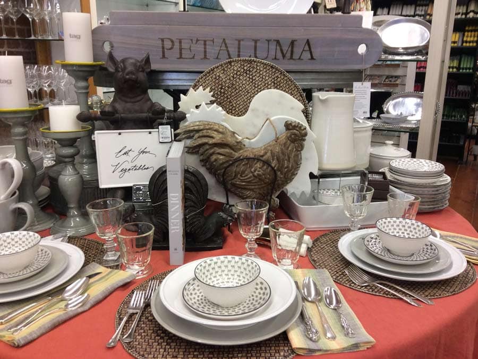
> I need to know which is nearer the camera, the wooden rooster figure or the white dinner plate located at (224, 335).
white dinner plate
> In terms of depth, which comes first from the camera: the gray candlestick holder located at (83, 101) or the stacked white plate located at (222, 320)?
stacked white plate
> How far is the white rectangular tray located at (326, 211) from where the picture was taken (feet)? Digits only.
5.1
